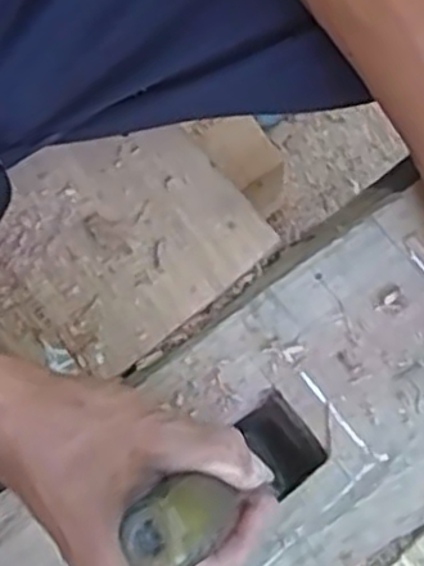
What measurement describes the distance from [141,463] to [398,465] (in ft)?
0.57

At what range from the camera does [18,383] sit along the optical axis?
364 mm

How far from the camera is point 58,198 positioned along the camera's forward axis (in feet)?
1.71

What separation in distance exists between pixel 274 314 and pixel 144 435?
0.492 feet

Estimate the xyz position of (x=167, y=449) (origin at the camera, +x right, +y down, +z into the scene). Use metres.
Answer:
(-0.019, 0.071, 0.369)

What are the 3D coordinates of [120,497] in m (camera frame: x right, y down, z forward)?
(-0.038, 0.088, 0.357)

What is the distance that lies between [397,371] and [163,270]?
0.15 metres

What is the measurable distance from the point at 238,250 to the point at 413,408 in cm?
13.6

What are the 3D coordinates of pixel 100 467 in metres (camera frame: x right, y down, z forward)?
(-0.046, 0.076, 0.359)

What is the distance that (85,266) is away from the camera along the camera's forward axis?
1.674 ft

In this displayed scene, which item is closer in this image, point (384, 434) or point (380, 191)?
point (384, 434)

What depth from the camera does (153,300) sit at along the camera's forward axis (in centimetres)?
50.5

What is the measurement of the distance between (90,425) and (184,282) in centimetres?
15.9

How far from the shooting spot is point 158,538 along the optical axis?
32.0 cm

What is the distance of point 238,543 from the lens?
0.38 m

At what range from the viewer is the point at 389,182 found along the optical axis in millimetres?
526

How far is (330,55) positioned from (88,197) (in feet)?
0.56

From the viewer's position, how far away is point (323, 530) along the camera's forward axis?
18.28 inches

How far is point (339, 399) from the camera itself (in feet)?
1.58
